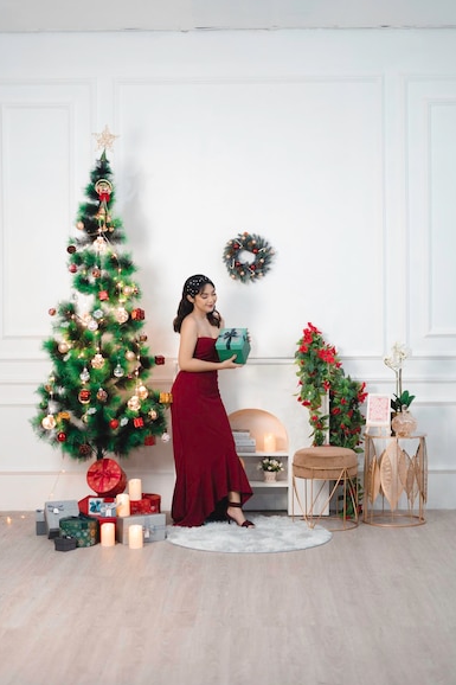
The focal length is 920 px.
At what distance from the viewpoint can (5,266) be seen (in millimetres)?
6557

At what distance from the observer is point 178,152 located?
6.51 metres

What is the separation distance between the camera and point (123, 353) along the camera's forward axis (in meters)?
5.87

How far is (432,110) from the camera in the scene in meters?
6.46

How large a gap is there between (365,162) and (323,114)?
45 centimetres

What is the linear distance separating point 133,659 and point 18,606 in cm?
93

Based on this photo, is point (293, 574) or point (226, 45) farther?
point (226, 45)

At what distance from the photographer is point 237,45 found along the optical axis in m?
6.48

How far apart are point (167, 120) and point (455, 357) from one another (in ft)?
8.59

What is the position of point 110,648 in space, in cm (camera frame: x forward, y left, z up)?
(360, 46, -120)

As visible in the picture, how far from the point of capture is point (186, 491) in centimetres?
585

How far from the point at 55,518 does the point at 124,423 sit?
0.73 metres

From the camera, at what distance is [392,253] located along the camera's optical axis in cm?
647

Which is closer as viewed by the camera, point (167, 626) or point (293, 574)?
point (167, 626)

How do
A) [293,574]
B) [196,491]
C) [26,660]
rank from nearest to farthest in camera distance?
[26,660], [293,574], [196,491]

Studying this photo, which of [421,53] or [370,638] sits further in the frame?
[421,53]

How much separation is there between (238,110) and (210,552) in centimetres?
312

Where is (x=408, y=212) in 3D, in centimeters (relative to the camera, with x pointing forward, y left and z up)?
(646, -126, 91)

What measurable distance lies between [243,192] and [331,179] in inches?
24.5

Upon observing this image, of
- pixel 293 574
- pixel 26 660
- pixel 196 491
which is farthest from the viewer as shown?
pixel 196 491

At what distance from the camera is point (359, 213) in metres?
6.49

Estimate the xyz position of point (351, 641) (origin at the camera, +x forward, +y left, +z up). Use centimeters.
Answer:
(365, -49, -119)

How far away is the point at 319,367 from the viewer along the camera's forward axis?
607cm
